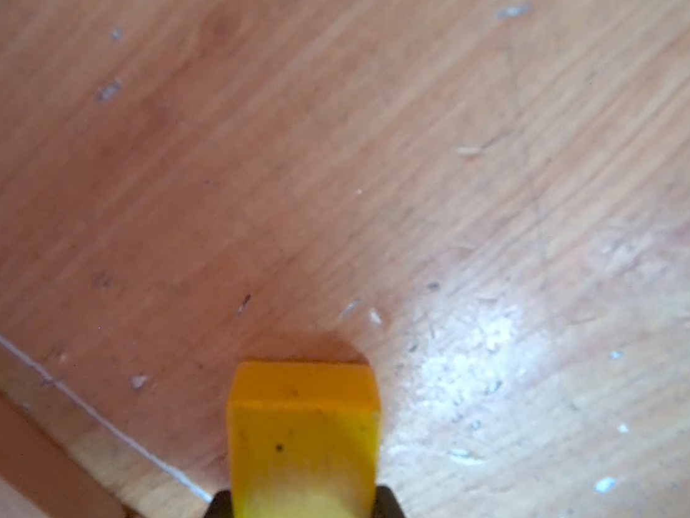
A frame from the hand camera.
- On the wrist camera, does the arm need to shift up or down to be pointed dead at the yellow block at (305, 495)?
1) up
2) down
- 1)
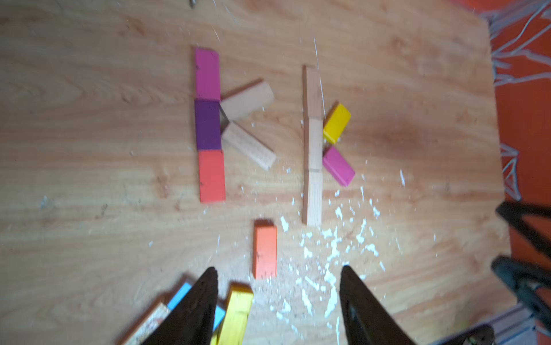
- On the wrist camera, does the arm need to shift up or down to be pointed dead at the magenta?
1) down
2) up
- 2)
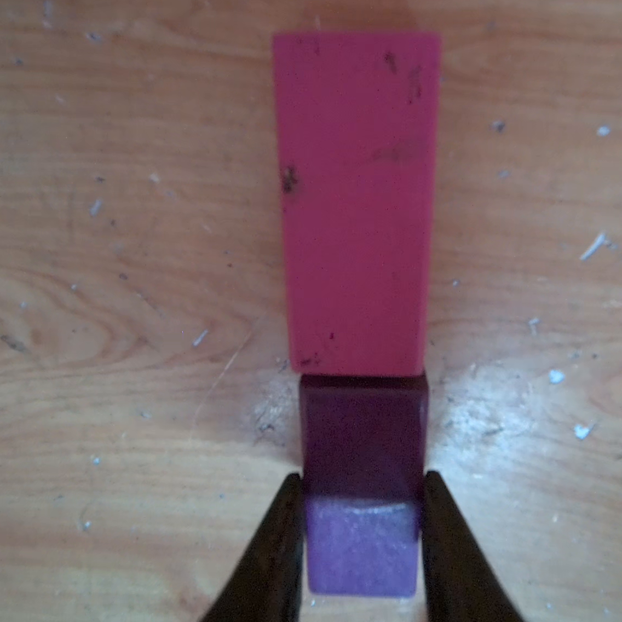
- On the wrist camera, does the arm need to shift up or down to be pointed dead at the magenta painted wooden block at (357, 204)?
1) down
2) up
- 2)
